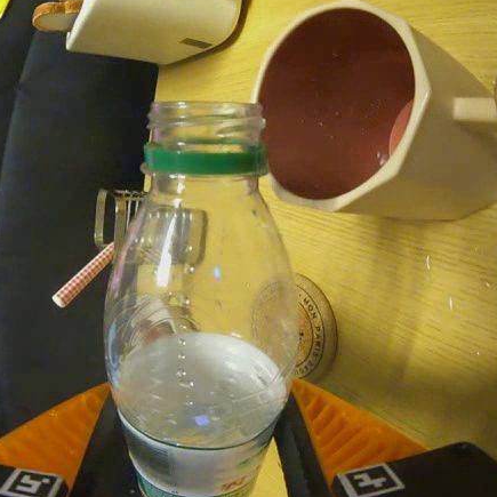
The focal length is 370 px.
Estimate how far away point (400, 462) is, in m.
0.07
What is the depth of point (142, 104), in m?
0.67
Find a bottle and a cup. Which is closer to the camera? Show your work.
Bottle: at (202, 299), depth ~ 9.0 cm
Cup: at (375, 153), depth ~ 18.5 cm
Depths: 9.0 < 18.5
Closer: bottle
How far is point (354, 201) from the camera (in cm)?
11.8
